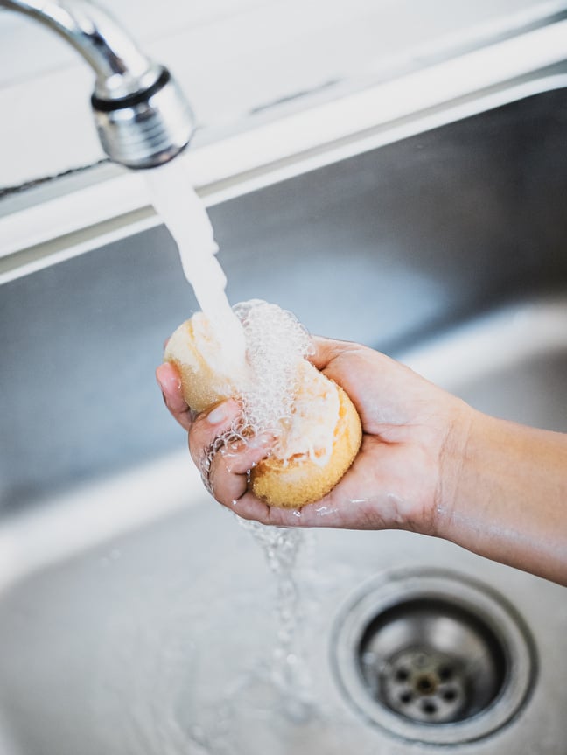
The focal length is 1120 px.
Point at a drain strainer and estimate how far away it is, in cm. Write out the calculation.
Pixel: (433, 656)
Endpoints: (337, 628), (529, 686)
Span in pixels = √((529 − 337)² + (686 − 628)²) = 201 px
Real span ≈ 11.0 cm
Depth = focal length × real span ÷ span in pixels = 1120 × 11.0 ÷ 201 = 61.3 cm
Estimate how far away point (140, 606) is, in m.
0.630
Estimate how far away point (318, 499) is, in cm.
51.3
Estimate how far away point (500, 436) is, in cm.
52.5
